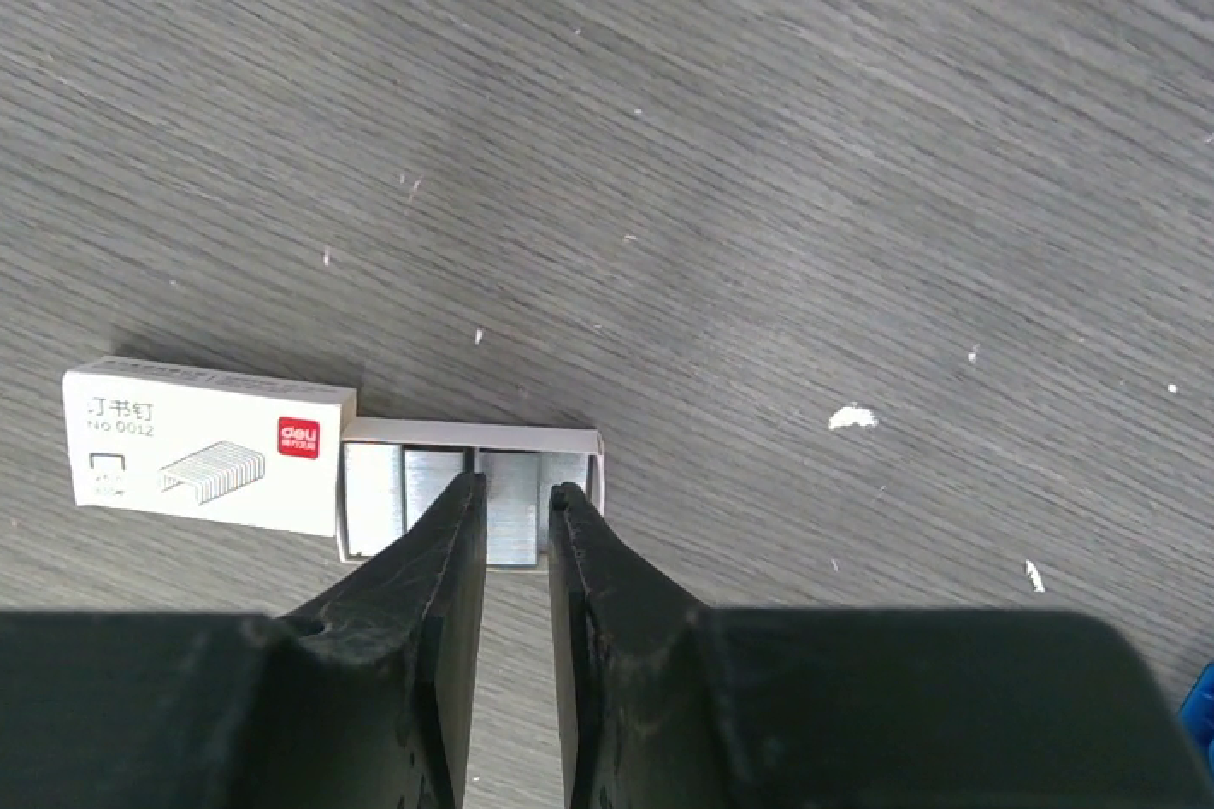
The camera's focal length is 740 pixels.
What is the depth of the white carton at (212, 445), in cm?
14.7
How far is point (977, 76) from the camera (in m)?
0.137
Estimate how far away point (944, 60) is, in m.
0.136
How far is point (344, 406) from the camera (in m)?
0.149
